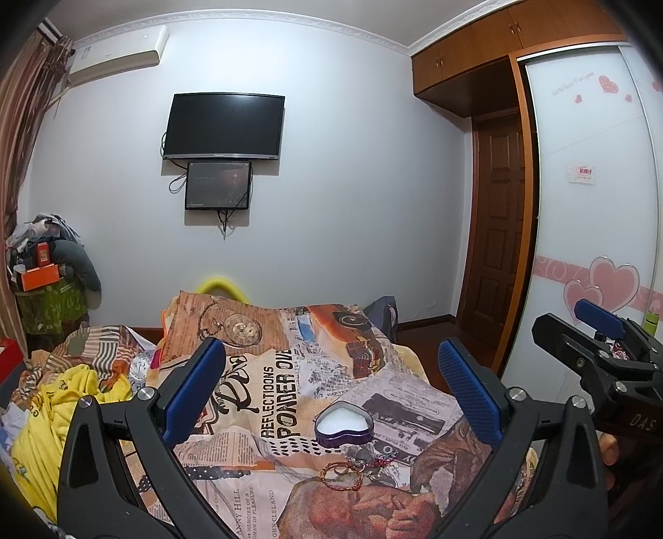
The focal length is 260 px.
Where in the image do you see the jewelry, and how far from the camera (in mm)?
[353, 470], 296 mm

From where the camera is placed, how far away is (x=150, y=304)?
1348 mm

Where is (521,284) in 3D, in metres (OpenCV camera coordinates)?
(0.959, 0.087, 1.034)

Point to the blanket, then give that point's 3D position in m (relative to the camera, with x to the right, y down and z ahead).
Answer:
(285, 372), at (-0.108, 0.243, 0.545)

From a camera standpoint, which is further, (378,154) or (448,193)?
(448,193)

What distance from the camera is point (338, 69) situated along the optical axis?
1.474 meters

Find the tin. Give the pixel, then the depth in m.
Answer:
[343, 424], 0.382 m

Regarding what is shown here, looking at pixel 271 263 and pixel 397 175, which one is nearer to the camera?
pixel 271 263

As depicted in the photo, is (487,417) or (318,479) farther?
(318,479)

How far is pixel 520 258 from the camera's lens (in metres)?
1.040

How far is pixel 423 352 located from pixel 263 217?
1.521 metres

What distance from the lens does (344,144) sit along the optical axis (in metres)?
1.615

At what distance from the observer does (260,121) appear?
4.349ft

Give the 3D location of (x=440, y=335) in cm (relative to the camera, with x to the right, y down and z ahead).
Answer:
(95.5, 60.4, 206.6)

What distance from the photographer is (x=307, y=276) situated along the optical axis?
5.636 ft

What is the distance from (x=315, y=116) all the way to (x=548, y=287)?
1725 mm

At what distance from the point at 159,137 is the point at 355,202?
1415mm

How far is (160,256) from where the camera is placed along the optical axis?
132.9 centimetres

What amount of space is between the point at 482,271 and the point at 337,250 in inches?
51.57

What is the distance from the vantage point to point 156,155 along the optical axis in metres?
1.186
